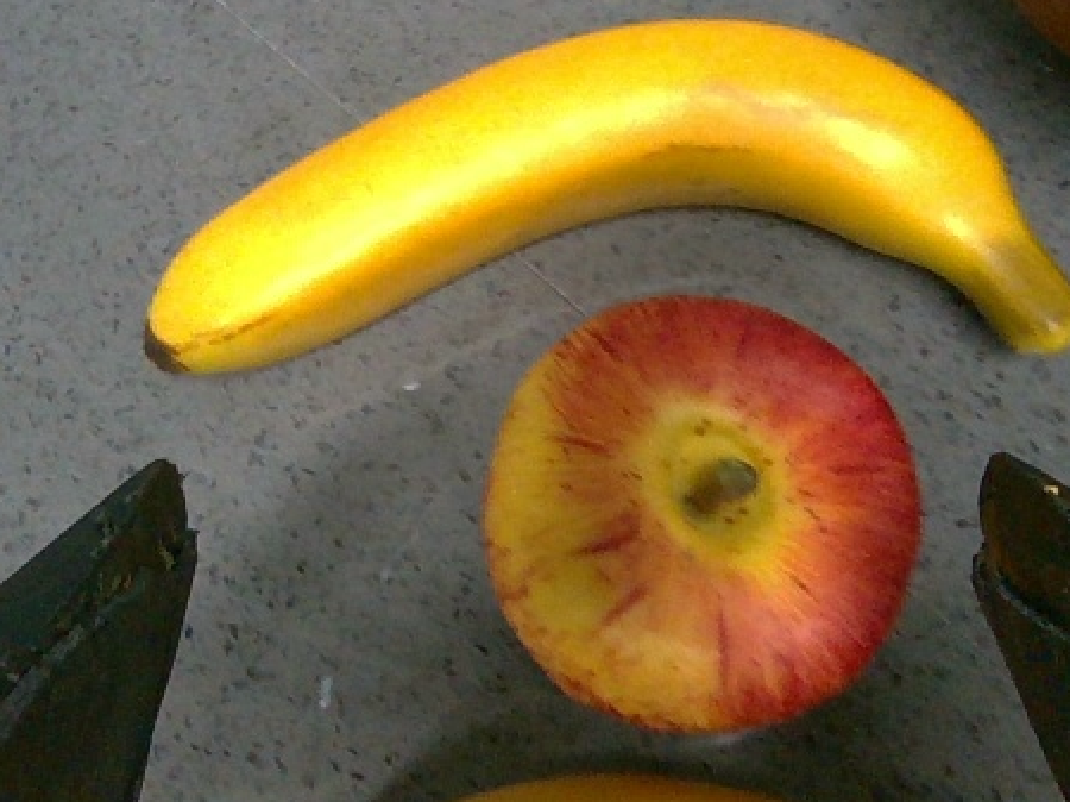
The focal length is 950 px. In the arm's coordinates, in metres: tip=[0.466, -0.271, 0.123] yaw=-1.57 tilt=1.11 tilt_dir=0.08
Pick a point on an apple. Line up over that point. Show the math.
Apple: at (702, 500)
Where the gripper would land: (575, 559)
Offset right in the image ≈ 0.018 m
Offset up in the image ≈ 0.009 m
Image right, in the arm's axes = (cos(yaw), sin(yaw)) = (cos(-1.57), sin(-1.57)) = (0.001, -1.000)
Image up, in the arm's axes = (-sin(yaw), cos(yaw)) = (1.000, 0.001)
Move = offset right × image right + offset up × image up = 0.018 × (0.001, -1.000) + 0.009 × (1.000, 0.001) = (0.009, -0.018) m
New position = tip + move = (0.466, -0.271) + (0.009, -0.018) = (0.475, -0.289) m
Distance to move = √(0.009² + (-0.018)²) = 0.02012 m
Lined up before the move (within 0.02 m)? 0.02012 ≥ 0.02, so no
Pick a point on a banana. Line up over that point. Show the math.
Banana: at (681, 113)
Where the gripper would land: (575, 559)
Offset right in the image ≈ 0.026 m
Offset up in the image ≈ 0.097 m
Image right, in the arm's axes = (cos(yaw), sin(yaw)) = (cos(-1.57), sin(-1.57)) = (0.001, -1.000)
Image up, in the arm's axes = (-sin(yaw), cos(yaw)) = (1.000, 0.001)
Move = offset right × image right + offset up × image up = 0.026 × (0.001, -1.000) + 0.097 × (1.000, 0.001) = (0.097, -0.026) m
New position = tip + move = (0.466, -0.271) + (0.097, -0.026) = (0.563, -0.297) m
Distance to move = √(0.097² + (-0.026)²) = 0.100 m
Lined up before the move (within 0.02 m)? 0.100 ≥ 0.02, so no
